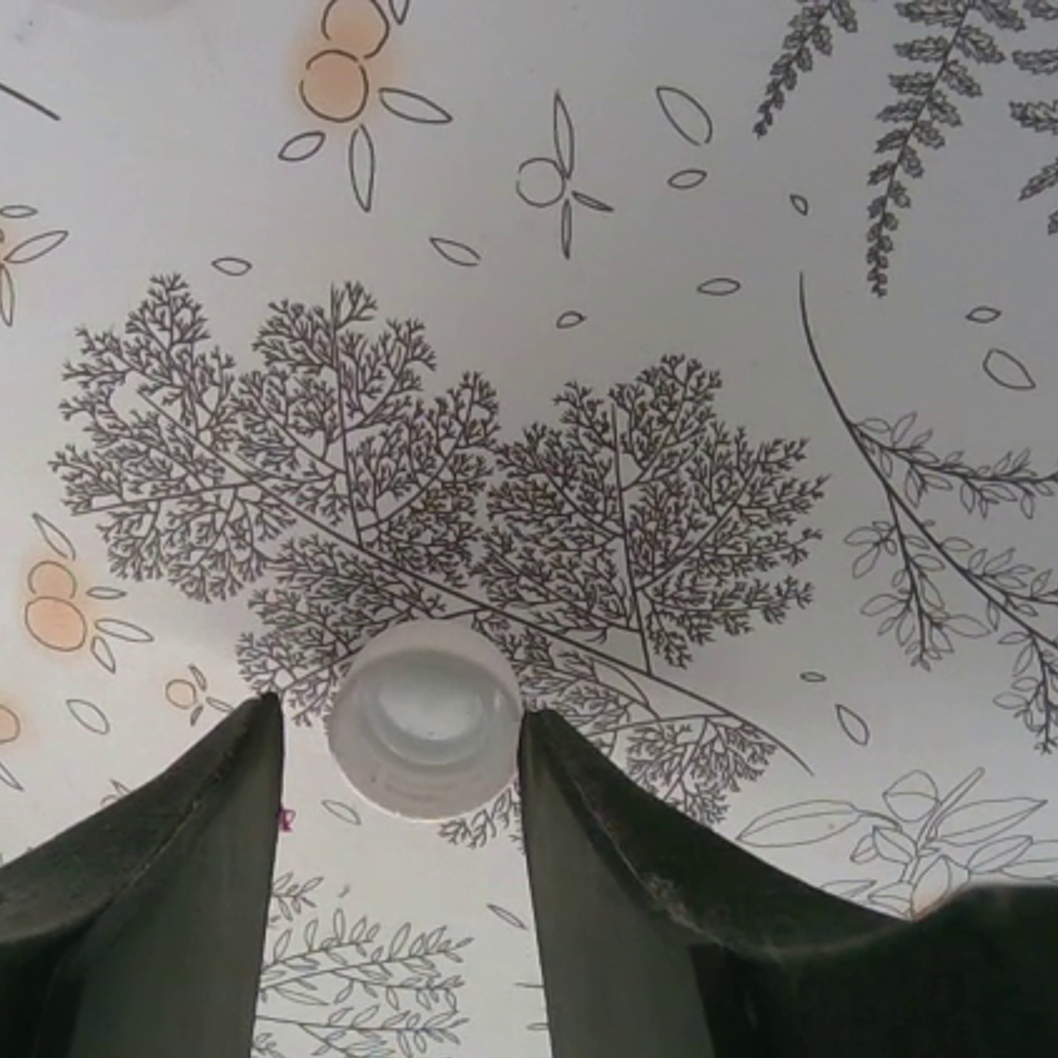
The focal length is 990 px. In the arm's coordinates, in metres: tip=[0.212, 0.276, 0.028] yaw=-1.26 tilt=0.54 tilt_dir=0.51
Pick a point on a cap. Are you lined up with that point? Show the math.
Cap: at (427, 715)
Spot straight below the gripper: (408, 694)
Error right in the picture ≈ 0.003 m
Error up in the picture ≈ -0.003 m
Picture right, in the arm's axes = (cos(yaw), sin(yaw)) = (cos(-1.26), sin(-1.26)) = (0.306, -0.952)
Picture up, in the arm's axes = (-sin(yaw), cos(yaw)) = (0.952, 0.306)
Move = error right × picture right + error up × picture up = 0.003 × (0.306, -0.952) + (-0.003) × (0.952, 0.306) = (-0.002, -0.004) m
Goal = tip + move = (0.212, 0.276) + (-0.002, -0.004) = (0.210, 0.272) m
Distance to move = √((-0.002)² + (-0.004)²) = 0.004 m
Lined up (within 0.02 m)? 0.004 < 0.02, so yes
